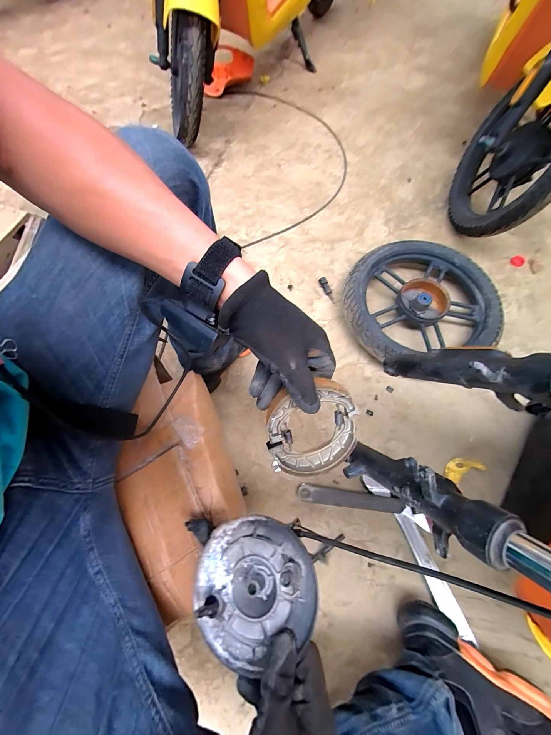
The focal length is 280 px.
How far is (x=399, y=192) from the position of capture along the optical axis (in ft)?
3.071

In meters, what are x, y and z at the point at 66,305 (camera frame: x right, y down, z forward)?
(-0.217, -0.065, 0.287)

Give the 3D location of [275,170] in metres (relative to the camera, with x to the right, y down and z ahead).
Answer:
(0.001, -0.672, 0.944)

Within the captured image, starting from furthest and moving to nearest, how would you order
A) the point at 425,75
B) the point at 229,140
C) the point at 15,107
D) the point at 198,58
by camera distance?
the point at 425,75 → the point at 229,140 → the point at 198,58 → the point at 15,107

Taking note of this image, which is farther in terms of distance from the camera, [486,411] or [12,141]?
[486,411]

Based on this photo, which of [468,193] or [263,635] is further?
[468,193]

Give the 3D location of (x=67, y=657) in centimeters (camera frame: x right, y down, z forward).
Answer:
(-18.5, 25.7, 25.0)

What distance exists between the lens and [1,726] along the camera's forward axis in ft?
0.702

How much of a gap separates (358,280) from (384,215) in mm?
358

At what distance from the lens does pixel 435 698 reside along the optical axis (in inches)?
14.81

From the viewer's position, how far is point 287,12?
877 millimetres

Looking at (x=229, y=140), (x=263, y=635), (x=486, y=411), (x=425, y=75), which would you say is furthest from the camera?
(x=425, y=75)

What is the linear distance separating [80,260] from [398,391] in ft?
2.138

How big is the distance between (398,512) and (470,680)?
0.738 ft

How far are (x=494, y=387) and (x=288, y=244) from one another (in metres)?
0.747

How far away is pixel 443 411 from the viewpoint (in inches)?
25.76

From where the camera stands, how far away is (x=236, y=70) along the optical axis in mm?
1288

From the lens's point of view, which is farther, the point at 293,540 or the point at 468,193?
the point at 468,193

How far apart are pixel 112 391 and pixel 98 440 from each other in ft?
0.191

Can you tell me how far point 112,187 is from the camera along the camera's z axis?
213 millimetres

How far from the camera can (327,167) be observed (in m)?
0.983

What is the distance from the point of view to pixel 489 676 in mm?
429

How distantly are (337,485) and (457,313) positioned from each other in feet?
1.730
